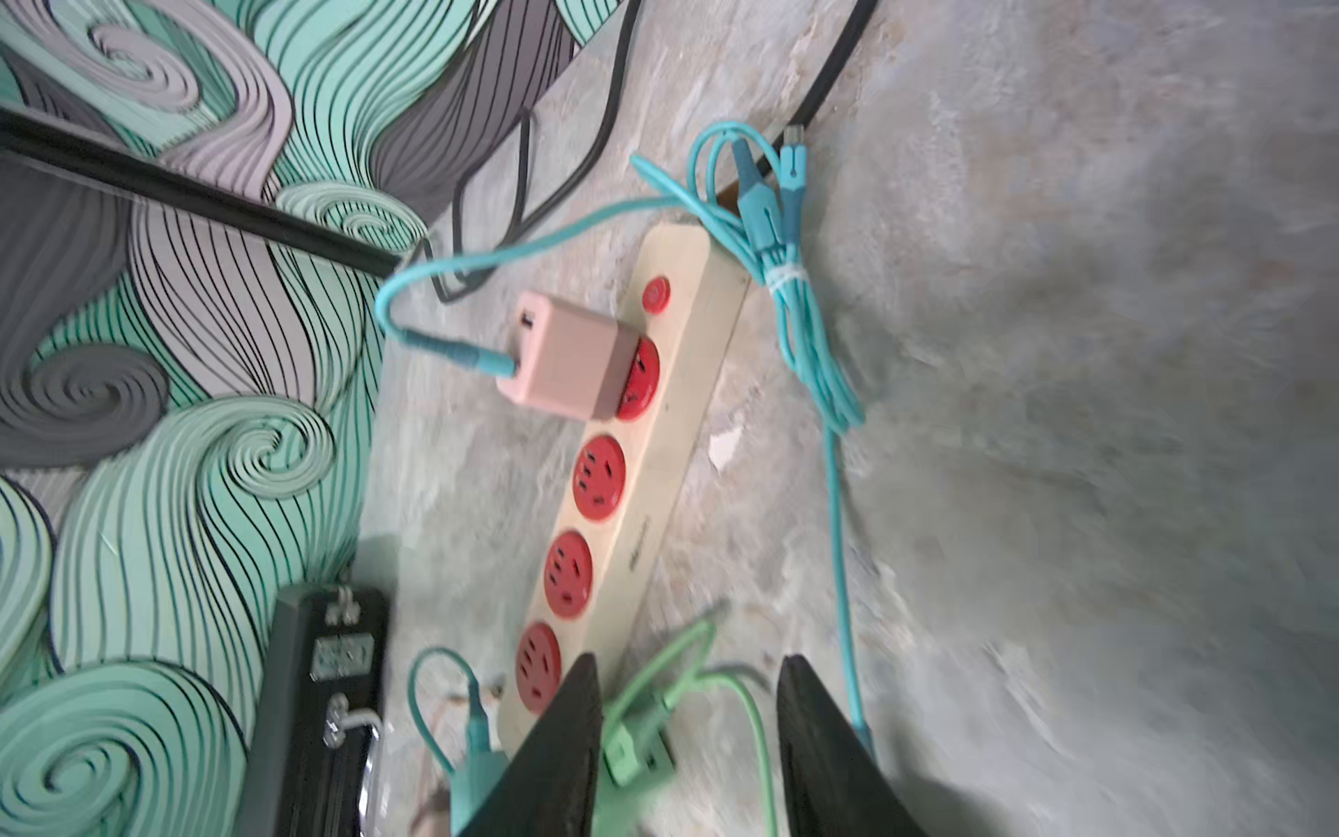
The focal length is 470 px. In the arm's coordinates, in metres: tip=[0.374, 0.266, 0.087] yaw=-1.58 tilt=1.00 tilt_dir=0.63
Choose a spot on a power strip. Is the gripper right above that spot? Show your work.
Power strip: at (690, 283)
Going straight down, the gripper lands at: (853, 636)
Error right in the image ≈ -0.042 m
Error up in the image ≈ 0.124 m
Image right, in the arm's axes = (cos(yaw), sin(yaw)) = (cos(-1.58), sin(-1.58)) = (-0.009, -1.000)
Image up, in the arm's axes = (-sin(yaw), cos(yaw)) = (1.000, -0.009)
Move = error right × image right + error up × image up = -0.042 × (-0.009, -1.000) + 0.124 × (1.000, -0.009) = (0.124, 0.041) m
Target = tip + move = (0.374, 0.266) + (0.124, 0.041) = (0.498, 0.307) m
Length of the move = √(0.124² + 0.041²) = 0.131 m
Lined up (within 0.02 m)? 0.131 ≥ 0.02, so no
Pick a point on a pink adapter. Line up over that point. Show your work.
Pink adapter: at (574, 347)
Going straight down, the gripper lands at: (853, 636)
Error right in the image ≈ -0.073 m
Error up in the image ≈ 0.095 m
Image right, in the arm's axes = (cos(yaw), sin(yaw)) = (cos(-1.58), sin(-1.58)) = (-0.009, -1.000)
Image up, in the arm's axes = (-sin(yaw), cos(yaw)) = (1.000, -0.009)
Move = error right × image right + error up × image up = -0.073 × (-0.009, -1.000) + 0.095 × (1.000, -0.009) = (0.096, 0.072) m
Target = tip + move = (0.374, 0.266) + (0.096, 0.072) = (0.470, 0.338) m
Length of the move = √(0.096² + 0.072²) = 0.120 m
Lined up before the move (within 0.02 m)? 0.120 ≥ 0.02, so no
